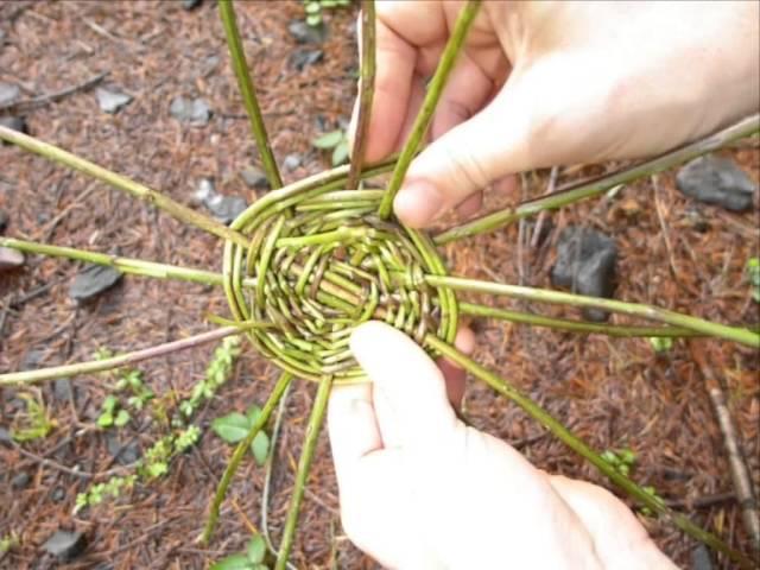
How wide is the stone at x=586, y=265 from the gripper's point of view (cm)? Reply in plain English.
The estimated width of the stone at x=586, y=265 is 3.8 cm.
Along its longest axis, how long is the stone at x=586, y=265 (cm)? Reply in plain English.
The real-world length of the stone at x=586, y=265 comes to approximately 5.4 cm.
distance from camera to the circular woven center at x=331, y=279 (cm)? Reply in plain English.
From where the picture was taken, the circular woven center at x=331, y=279 is about 47.5 cm away.
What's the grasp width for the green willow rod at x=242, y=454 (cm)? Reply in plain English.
The true width of the green willow rod at x=242, y=454 is 0.5 cm.
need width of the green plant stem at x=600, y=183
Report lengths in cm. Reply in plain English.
The physical width of the green plant stem at x=600, y=183 comes out to 0.6 cm.
